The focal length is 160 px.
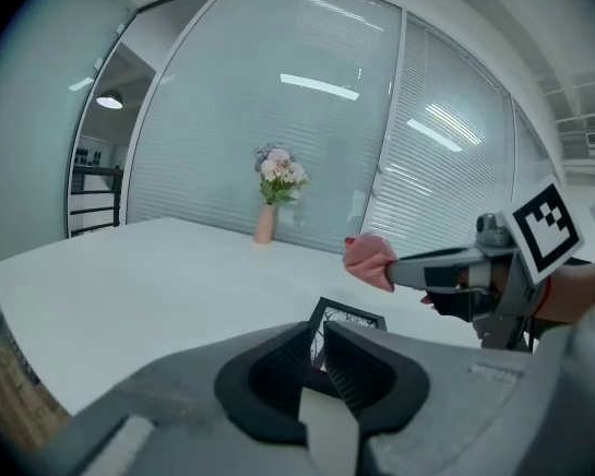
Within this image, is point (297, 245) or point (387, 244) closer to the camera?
point (387, 244)

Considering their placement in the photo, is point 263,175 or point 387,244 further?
point 263,175

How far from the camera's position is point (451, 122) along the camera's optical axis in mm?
504

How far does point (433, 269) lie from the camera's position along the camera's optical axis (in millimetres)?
121

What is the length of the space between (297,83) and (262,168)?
44.2cm

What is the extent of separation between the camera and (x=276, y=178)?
0.426m

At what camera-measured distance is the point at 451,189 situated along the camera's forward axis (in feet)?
1.875

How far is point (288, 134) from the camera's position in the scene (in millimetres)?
552

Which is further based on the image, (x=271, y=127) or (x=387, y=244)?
(x=271, y=127)

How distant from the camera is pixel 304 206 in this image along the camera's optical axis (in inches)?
23.84

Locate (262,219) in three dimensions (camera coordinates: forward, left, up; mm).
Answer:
(519, 111, 57)

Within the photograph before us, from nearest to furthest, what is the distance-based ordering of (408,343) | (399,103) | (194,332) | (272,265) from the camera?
(408,343)
(194,332)
(272,265)
(399,103)

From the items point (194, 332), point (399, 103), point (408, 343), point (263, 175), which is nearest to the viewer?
point (408, 343)

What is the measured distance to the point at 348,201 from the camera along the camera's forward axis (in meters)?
0.599

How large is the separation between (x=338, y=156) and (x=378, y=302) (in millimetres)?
516

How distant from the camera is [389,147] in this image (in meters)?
0.550

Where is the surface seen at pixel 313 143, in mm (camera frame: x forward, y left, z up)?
(557, -56, 351)

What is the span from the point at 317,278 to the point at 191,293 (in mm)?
246

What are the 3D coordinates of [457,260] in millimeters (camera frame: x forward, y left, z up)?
(105, -139, -20)

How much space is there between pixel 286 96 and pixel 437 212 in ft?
2.667

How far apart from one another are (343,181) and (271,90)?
1.532ft

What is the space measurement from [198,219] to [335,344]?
2.265 feet

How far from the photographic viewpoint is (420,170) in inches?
22.15
